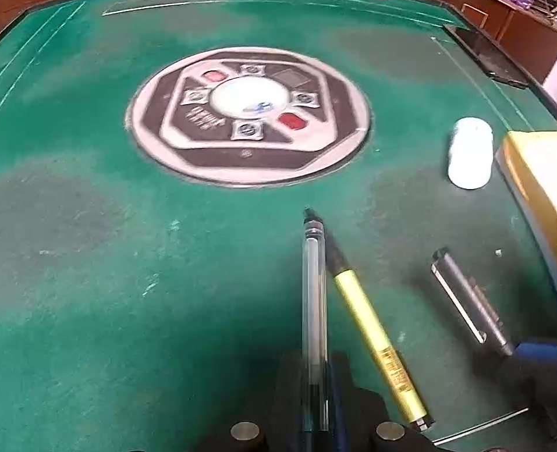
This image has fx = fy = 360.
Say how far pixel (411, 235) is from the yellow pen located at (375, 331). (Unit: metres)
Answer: 0.075 m
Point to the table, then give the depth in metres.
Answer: (81, 244), 0.185 m
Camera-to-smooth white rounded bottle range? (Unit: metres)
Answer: 0.228 m
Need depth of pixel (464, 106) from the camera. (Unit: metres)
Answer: 0.319 m
